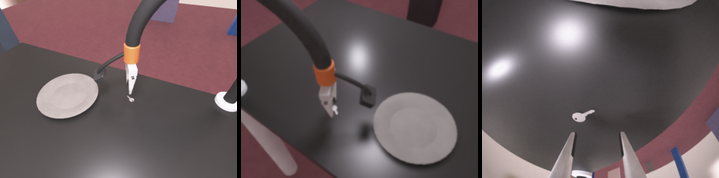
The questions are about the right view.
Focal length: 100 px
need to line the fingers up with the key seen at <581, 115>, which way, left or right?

Left

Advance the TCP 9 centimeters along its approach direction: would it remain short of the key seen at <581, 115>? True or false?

False

